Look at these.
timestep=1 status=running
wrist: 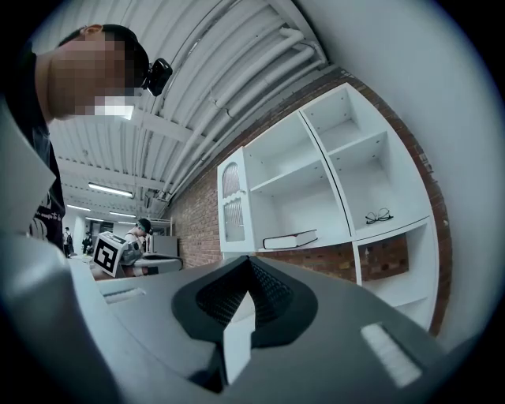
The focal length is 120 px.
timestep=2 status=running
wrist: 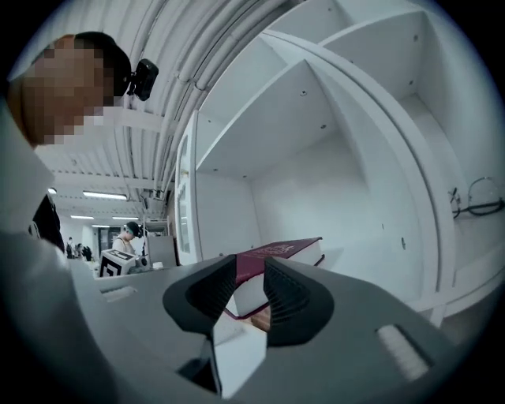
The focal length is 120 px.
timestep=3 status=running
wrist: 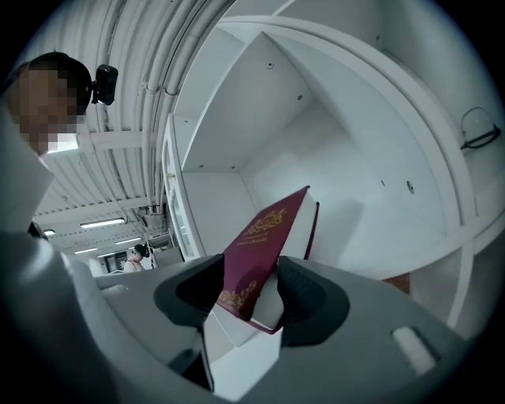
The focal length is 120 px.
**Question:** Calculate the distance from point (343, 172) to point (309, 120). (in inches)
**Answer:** 6.6

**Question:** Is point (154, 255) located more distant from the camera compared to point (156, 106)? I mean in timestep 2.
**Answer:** Yes.

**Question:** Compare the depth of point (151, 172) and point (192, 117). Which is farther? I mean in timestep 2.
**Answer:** point (151, 172)

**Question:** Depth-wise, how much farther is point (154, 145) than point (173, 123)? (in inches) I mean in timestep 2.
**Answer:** 20.4

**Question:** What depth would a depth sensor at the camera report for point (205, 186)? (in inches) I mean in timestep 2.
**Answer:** 14.4

